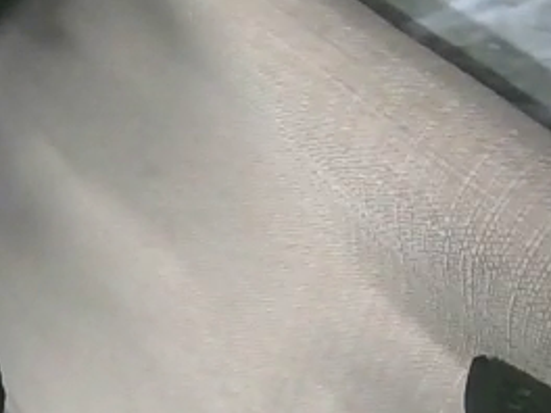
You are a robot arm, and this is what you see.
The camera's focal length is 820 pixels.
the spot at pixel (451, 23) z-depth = 14.7 centimeters
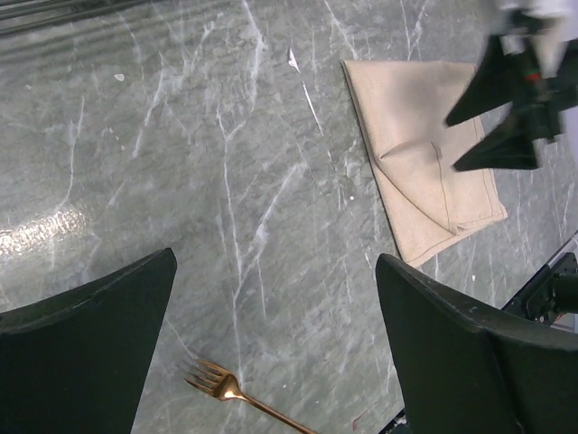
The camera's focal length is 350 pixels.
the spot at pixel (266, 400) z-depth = 32.9 centimeters
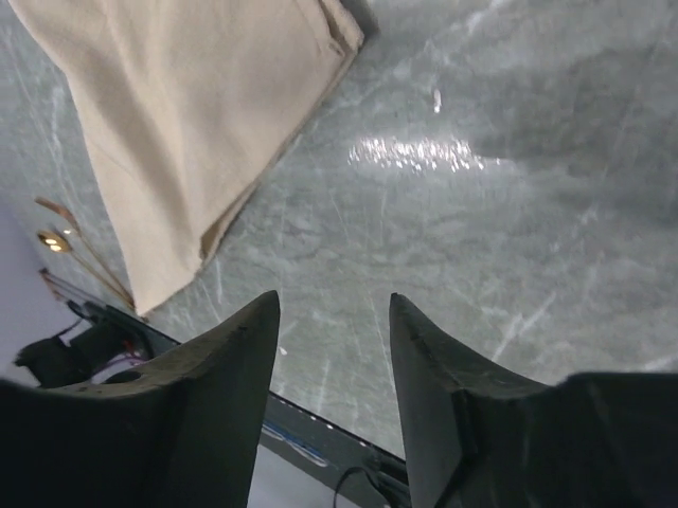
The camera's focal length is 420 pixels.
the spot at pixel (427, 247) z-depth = 21.6 centimeters
